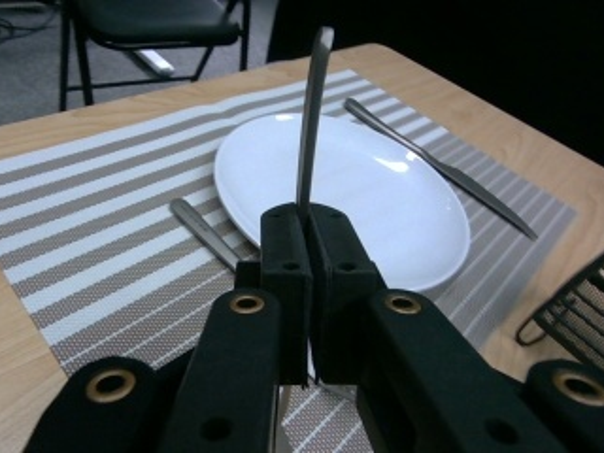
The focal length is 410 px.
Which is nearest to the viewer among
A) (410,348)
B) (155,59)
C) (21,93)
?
(410,348)

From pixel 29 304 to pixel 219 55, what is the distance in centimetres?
174.0

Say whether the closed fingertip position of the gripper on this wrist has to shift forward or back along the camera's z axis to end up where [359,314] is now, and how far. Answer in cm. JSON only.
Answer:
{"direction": "back", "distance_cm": 3.3}

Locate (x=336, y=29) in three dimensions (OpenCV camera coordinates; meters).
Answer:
(0.118, -0.688, 1.442)

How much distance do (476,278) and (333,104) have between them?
0.788 feet

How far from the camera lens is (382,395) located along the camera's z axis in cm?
7.4

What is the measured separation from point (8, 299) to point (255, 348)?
8.11 inches

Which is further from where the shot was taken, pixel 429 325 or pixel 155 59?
pixel 155 59

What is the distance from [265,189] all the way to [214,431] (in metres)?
0.27

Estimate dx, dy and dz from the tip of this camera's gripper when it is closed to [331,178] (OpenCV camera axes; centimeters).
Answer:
(2.5, -4.8, 23.3)

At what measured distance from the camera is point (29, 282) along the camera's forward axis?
8.35 inches

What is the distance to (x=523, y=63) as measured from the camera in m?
1.21

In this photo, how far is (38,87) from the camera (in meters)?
1.31

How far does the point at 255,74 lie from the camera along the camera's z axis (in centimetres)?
45.9

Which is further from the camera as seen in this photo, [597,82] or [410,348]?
[597,82]

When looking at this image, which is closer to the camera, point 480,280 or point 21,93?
point 480,280

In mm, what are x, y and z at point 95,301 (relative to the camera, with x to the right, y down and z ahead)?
(-114, 41, 216)

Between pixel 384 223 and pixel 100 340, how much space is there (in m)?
0.22

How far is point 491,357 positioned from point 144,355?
21.2 centimetres

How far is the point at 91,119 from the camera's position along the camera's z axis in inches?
12.75

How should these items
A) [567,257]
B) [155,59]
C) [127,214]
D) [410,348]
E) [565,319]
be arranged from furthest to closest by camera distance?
[155,59], [567,257], [565,319], [127,214], [410,348]

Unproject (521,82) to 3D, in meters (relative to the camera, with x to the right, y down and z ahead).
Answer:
(0.624, -0.413, 1.231)

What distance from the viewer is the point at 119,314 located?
0.21 meters

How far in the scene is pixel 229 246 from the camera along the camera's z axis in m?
0.27

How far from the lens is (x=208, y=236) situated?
0.874ft

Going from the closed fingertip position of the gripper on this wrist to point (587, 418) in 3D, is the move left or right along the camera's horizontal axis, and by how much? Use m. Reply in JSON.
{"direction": "right", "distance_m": 0.037}

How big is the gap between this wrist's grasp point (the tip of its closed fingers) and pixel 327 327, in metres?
0.04
